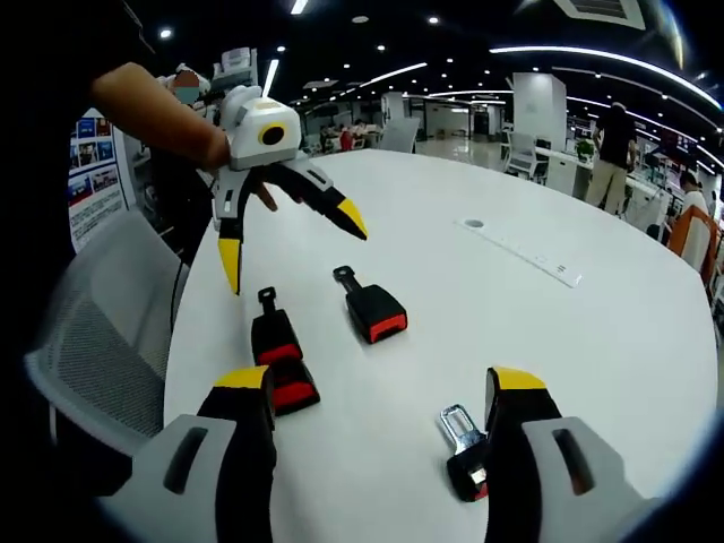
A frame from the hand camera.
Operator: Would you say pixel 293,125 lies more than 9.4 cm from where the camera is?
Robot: yes
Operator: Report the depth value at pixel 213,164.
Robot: It's about 22.1 cm away.
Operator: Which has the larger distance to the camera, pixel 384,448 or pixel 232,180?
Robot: Pixel 232,180 sits farther back.
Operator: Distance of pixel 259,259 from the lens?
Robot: About 44.0 cm from the camera.
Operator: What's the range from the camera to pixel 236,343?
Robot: About 26.3 cm.
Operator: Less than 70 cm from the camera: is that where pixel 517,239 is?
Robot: yes
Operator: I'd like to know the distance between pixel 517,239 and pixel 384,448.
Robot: approx 44.4 cm
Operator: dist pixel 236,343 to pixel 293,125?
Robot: It comes to 26.5 cm.
